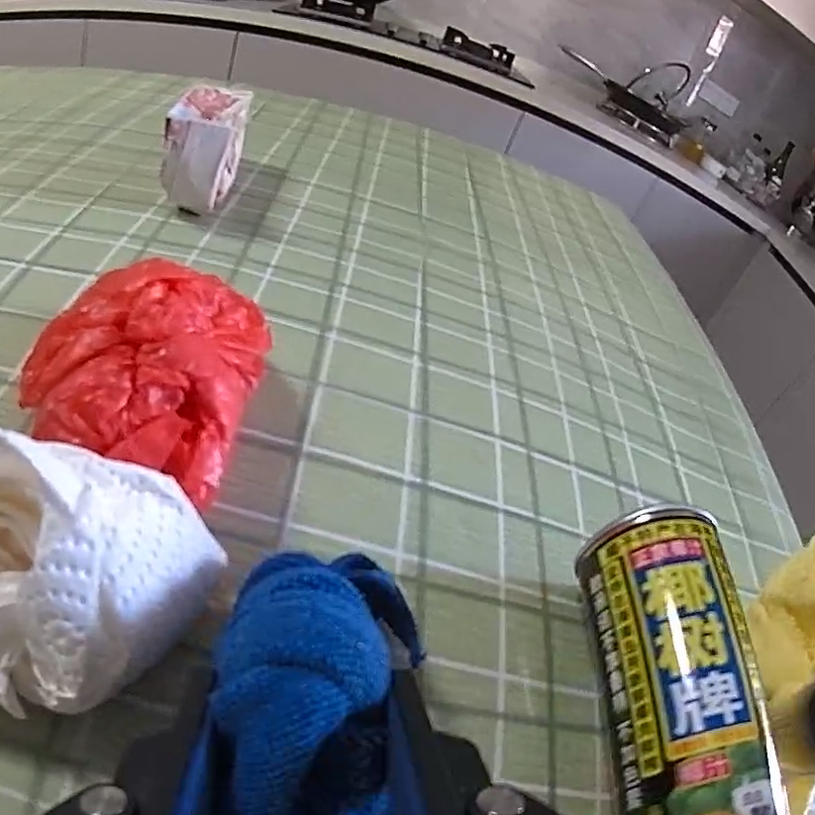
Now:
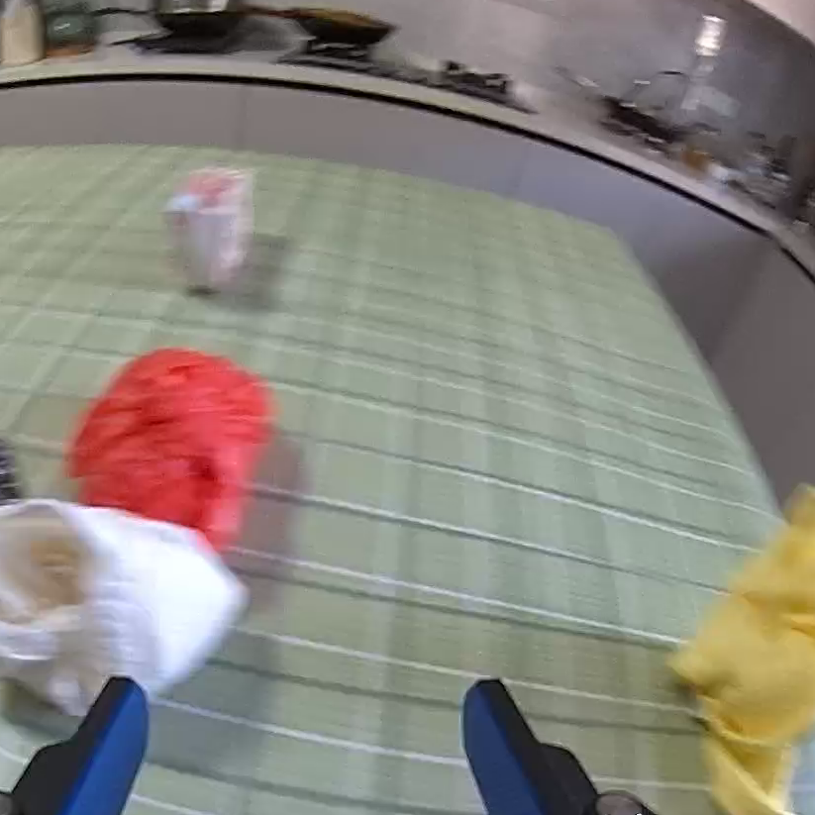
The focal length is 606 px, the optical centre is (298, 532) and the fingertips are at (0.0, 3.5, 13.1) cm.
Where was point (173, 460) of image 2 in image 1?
[149, 390]
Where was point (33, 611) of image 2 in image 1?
out of view
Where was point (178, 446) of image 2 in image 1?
[156, 372]
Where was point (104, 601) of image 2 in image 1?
[51, 569]
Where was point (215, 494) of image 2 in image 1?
[197, 435]
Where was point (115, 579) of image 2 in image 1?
[67, 540]
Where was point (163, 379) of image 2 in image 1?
[142, 293]
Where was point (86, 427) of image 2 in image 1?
[45, 346]
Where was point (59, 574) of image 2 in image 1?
out of view
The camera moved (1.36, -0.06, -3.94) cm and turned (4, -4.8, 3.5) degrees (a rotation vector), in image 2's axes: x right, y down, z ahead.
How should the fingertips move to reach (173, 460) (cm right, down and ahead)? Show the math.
Same point in image 1: (149, 390)
Lens distortion: too large to triangulate
Depth by eye ≈ 20.4 cm
Right of the camera = (x − centre x) × depth / focal length = (173 − 298) × 20.4 / 606 = -4.2 cm
Down from the camera = (y − centre y) × depth / focal length = (460 − 532) × 20.4 / 606 = -2.4 cm
Offset = (right, down, depth) − fingertips = (-4.2, -2.4, 20.4) − (0.0, 3.5, 13.1) = (-4.2, -5.9, 7.3) cm
Between the fingers? no
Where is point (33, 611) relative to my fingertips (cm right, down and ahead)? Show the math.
Same point in image 1: out of view, so can't triangulate
Depth by eye ≈ 15.9 cm
Right of the camera ≈ -7.5 cm
Down from the camera ≈ 2.2 cm
Offset = (right, down, depth) − fingertips = (-7.5, 2.2, 15.9) − (0.0, 3.5, 13.1) = (-7.5, -1.3, 2.8) cm
Between the fingers? no
